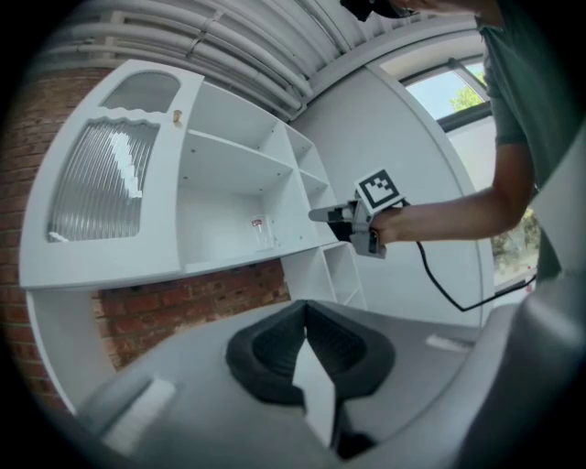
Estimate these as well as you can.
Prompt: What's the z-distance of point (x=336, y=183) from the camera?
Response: 1.030 m

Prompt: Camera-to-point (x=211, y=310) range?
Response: 0.421 m

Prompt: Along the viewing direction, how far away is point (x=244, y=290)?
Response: 0.544 m

